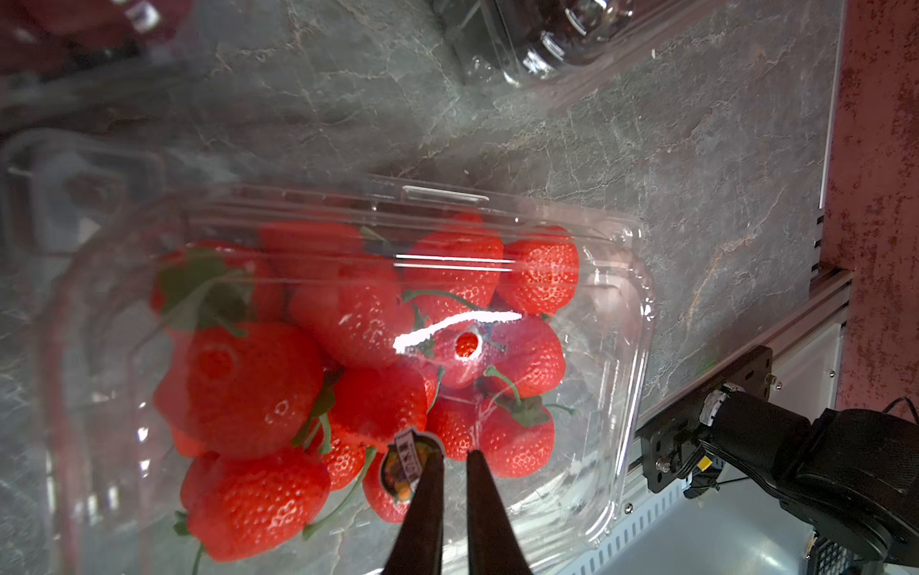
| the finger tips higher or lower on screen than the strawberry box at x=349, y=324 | lower |
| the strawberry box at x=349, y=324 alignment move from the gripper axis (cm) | 4 left and 3 up |
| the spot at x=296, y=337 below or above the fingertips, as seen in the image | above |
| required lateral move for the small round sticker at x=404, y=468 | left |
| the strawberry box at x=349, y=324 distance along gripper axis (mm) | 28 |
